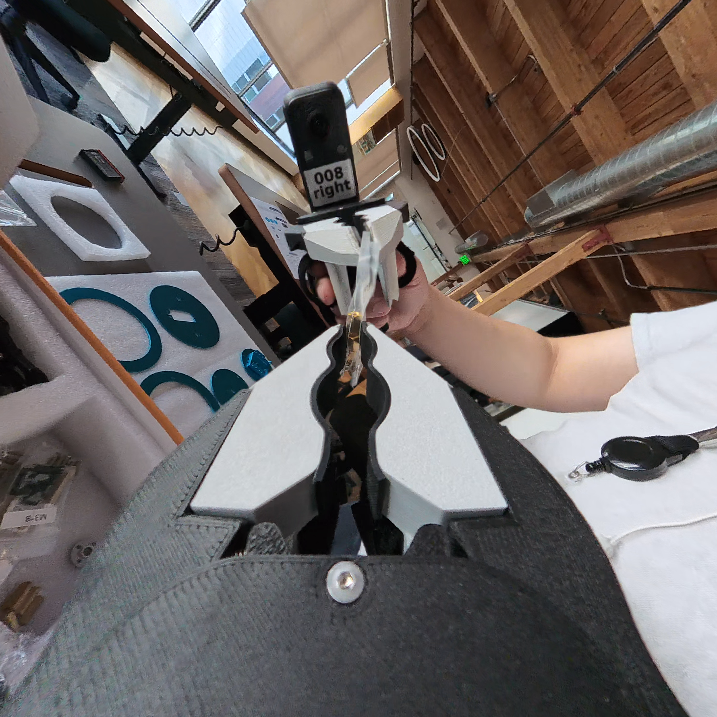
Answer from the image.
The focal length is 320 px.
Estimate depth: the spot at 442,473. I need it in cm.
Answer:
Around 7.1 centimetres.
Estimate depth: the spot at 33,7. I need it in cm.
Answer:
Around 124.7 centimetres.
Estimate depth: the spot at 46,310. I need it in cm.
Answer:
Around 26.5 centimetres.
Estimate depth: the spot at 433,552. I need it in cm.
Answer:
Around 5.7 centimetres.
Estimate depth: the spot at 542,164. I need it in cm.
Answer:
Around 435.8 centimetres.
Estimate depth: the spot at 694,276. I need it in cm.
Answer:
Around 331.0 centimetres.
